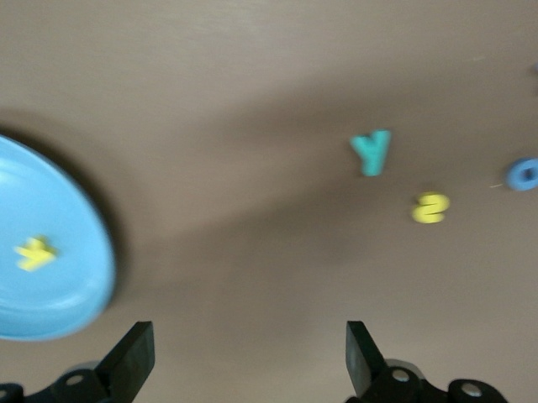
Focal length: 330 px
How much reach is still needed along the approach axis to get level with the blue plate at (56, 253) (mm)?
117 mm or so.
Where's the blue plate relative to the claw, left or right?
For the blue plate, it's left.
